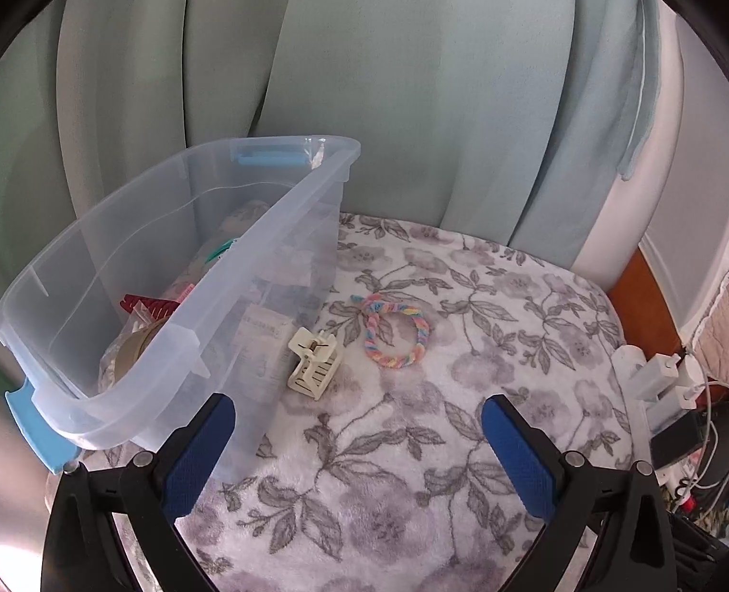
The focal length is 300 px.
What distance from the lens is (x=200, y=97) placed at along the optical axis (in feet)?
0.90

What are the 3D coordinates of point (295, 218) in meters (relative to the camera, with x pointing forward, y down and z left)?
(0.142, -0.039, 0.035)

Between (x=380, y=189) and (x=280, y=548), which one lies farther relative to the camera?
(x=380, y=189)

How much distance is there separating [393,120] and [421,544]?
1.409 feet

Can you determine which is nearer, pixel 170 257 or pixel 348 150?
pixel 348 150

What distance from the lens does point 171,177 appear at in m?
0.25

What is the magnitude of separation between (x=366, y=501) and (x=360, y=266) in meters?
0.27

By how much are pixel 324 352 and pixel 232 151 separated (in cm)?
25.1

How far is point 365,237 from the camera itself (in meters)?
0.43

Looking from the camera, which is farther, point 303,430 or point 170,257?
point 170,257

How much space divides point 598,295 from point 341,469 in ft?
1.52

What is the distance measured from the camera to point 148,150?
0.26 metres

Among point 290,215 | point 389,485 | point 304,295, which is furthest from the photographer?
point 304,295

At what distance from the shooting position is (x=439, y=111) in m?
0.31

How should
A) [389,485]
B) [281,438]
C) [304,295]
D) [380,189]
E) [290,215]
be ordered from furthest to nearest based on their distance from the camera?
[380,189], [304,295], [281,438], [389,485], [290,215]

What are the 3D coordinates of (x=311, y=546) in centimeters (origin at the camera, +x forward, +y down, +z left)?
(14.5, 17.2, 3.5)

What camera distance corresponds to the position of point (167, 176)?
24.6 centimetres

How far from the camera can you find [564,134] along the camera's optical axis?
0.26 meters

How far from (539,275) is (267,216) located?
406 millimetres

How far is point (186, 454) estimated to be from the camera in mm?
63

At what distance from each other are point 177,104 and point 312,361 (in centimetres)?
36.1

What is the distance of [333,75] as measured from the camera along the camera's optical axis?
0.28 m

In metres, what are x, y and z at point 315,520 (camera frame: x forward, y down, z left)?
(0.161, 0.158, 0.034)
